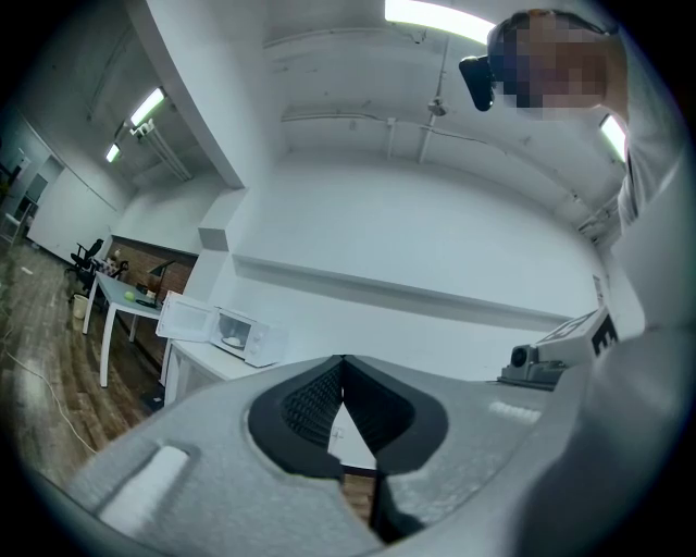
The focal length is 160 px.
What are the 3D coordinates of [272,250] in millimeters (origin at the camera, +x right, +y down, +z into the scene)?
(-606, -210, 1296)

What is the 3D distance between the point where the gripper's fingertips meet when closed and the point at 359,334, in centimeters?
111.6

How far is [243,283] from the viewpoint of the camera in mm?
1382

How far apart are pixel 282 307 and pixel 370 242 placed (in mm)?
882

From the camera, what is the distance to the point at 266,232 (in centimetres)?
137.7

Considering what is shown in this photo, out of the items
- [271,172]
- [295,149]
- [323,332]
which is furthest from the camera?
[295,149]

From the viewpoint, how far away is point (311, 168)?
1692 millimetres

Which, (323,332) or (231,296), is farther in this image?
(231,296)

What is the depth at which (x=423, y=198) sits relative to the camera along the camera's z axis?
142.6 centimetres

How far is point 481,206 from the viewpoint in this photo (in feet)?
4.544

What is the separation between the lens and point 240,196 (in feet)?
4.430

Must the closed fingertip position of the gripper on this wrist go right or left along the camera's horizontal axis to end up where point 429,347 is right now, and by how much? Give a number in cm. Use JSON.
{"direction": "right", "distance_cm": 61.1}

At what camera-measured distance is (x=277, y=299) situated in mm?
1302

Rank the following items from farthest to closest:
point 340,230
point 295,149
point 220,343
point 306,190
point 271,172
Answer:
1. point 295,149
2. point 271,172
3. point 306,190
4. point 340,230
5. point 220,343

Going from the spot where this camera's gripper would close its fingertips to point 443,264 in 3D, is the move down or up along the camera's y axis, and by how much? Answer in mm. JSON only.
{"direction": "up", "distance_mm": 139}

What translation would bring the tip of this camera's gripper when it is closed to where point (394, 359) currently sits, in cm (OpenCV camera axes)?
(34.2, 54.5, 95.9)

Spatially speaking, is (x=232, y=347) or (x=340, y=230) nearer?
(x=232, y=347)

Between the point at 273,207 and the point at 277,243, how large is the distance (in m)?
0.464

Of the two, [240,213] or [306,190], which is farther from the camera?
[306,190]

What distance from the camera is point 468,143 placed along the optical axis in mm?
1266

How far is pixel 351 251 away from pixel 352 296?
34.7 cm

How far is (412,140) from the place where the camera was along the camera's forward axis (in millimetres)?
1478

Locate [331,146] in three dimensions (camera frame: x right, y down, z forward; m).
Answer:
(-0.177, -1.653, 1.768)

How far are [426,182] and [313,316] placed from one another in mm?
1756

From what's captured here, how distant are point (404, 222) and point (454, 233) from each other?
465 millimetres

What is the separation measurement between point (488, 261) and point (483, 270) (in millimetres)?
127

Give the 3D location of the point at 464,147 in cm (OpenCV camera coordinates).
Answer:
(136.3, -146.4, 132.8)
